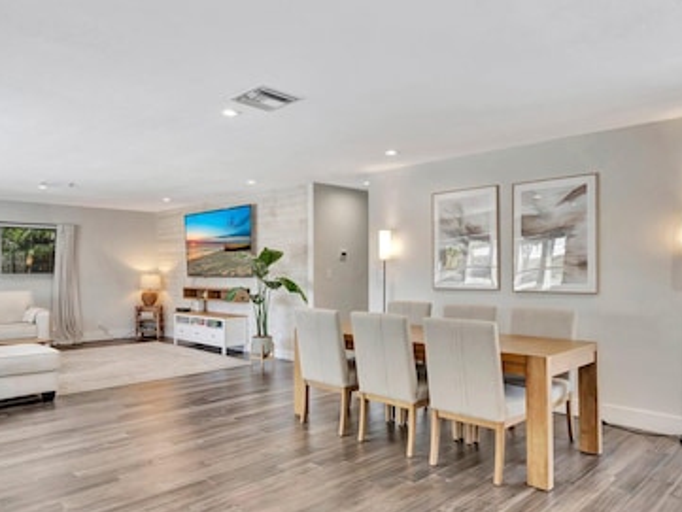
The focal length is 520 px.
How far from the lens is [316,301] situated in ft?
22.8

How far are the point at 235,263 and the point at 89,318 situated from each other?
3.13m

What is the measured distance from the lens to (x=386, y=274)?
5897 mm

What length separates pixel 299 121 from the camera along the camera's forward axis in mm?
4017

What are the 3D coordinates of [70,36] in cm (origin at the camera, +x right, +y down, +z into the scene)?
(-130, -105, 246)

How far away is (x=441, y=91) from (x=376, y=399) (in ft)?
6.92

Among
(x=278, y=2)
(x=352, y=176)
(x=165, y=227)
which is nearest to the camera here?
(x=278, y=2)

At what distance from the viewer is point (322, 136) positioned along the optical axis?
14.7 ft

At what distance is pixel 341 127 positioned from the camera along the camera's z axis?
420cm

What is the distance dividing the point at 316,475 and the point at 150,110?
2.69m

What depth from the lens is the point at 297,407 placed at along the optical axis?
428cm

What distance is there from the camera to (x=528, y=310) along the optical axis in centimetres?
427

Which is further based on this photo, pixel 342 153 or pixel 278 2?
pixel 342 153

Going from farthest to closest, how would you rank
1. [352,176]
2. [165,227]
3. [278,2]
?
[165,227] > [352,176] > [278,2]

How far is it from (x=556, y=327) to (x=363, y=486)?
2039 millimetres

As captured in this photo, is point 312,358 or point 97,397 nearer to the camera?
point 312,358

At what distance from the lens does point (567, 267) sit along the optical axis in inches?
183

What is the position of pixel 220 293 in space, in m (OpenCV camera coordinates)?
(-2.00, 0.63, 8.40)

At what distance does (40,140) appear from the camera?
4.35 m

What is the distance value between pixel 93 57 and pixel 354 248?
5143 millimetres

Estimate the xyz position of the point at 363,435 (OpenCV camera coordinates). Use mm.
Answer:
(154, 1319, 3805)

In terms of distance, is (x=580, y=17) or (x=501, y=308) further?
(x=501, y=308)

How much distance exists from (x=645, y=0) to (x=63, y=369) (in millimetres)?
6585
